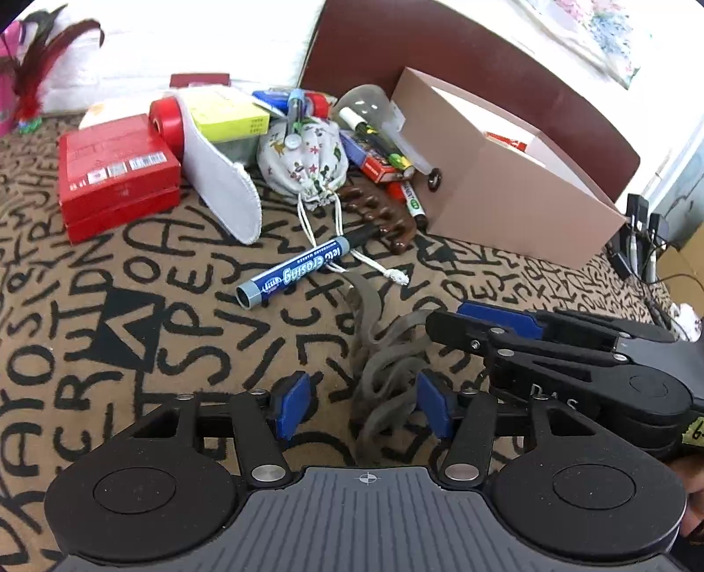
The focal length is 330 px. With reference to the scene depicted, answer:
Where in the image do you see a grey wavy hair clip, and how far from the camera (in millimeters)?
(383, 374), 195 millimeters

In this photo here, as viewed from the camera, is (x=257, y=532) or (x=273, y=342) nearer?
(x=257, y=532)

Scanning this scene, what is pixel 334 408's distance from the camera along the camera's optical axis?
178mm

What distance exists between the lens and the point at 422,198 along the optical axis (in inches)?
13.36

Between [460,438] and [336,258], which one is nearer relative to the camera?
[460,438]

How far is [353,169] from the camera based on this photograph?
35.7 cm

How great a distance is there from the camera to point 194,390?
154 millimetres

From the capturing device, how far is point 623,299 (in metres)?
0.44

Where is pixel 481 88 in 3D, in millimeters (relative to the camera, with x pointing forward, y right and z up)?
(434, 190, 344)

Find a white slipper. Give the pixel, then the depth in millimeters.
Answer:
(220,185), 214 millimeters

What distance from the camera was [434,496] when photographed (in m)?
0.05

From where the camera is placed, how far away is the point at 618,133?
0.52 metres

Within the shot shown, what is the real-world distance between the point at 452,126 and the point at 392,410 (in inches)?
10.51

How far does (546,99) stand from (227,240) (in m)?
0.59

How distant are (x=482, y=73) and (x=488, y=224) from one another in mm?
302

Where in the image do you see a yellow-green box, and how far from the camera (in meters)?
(229, 116), 0.229 meters

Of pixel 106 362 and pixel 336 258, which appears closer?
pixel 106 362

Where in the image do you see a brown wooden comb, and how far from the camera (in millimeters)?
(383, 215), 302 millimeters

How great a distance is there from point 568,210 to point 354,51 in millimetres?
351

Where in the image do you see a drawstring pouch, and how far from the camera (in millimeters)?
[308,163], 260 millimeters

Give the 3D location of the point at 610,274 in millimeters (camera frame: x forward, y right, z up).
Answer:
(487, 456, 46)

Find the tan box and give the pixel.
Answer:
(506, 198)

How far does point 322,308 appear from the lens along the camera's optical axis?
223mm
